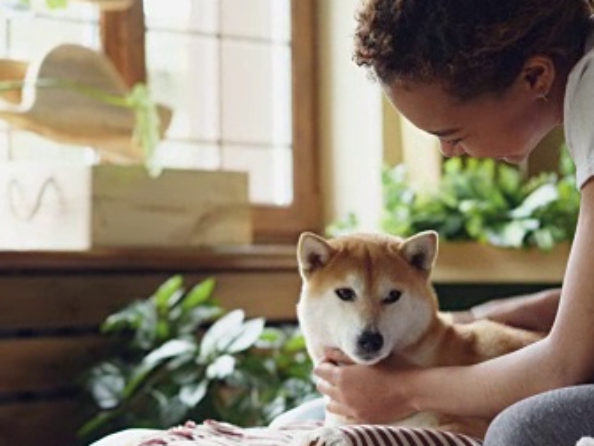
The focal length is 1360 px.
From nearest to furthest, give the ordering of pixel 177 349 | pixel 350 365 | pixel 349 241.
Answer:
pixel 350 365
pixel 349 241
pixel 177 349

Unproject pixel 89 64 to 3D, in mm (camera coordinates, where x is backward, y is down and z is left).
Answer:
(-3159, -367, 482)

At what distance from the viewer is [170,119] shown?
11.0ft

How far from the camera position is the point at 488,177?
347cm

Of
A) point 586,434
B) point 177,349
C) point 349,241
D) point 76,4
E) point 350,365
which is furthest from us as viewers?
point 76,4

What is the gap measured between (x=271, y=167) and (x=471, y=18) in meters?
2.44

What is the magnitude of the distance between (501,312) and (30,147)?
1624 mm

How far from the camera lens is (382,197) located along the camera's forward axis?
143 inches

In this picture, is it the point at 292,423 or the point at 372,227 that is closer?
the point at 292,423

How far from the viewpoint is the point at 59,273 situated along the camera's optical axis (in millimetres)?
3093

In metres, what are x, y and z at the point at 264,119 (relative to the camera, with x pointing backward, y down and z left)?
(-3.89, -0.30, 0.09)

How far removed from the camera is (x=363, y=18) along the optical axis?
5.15ft

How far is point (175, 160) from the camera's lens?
12.1ft

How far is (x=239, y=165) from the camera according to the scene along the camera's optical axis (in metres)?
3.81

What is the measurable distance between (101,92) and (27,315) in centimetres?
54

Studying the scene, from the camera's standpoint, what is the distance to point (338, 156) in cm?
388

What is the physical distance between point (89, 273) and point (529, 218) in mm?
1064

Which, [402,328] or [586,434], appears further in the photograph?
[402,328]

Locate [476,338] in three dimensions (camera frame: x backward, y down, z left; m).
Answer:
(-2.09, 0.18, -0.27)

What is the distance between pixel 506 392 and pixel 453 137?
0.30 m

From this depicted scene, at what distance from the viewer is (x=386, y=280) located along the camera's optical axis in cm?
210

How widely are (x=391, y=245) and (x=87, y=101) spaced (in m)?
1.20

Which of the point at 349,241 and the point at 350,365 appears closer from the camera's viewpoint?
the point at 350,365
